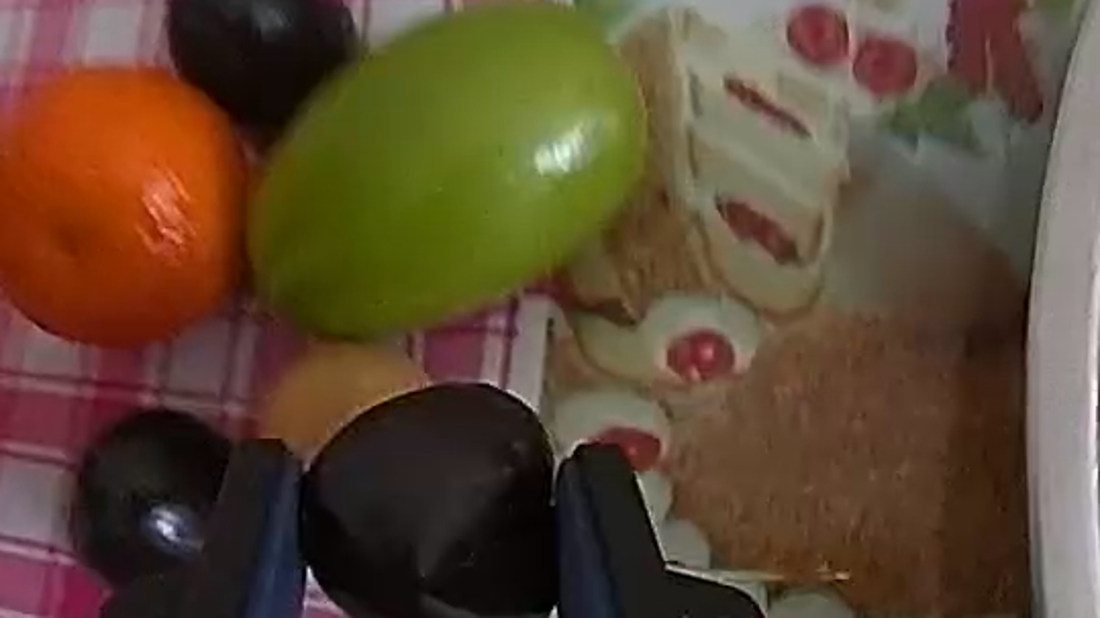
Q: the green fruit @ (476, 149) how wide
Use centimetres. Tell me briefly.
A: The width across the green fruit @ (476, 149) works out to 3.5 cm.
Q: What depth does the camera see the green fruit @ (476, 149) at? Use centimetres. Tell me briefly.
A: The green fruit @ (476, 149) is at a depth of 15.0 cm.
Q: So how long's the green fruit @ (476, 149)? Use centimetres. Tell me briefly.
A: At its longest, the green fruit @ (476, 149) measures roughly 5.5 cm.
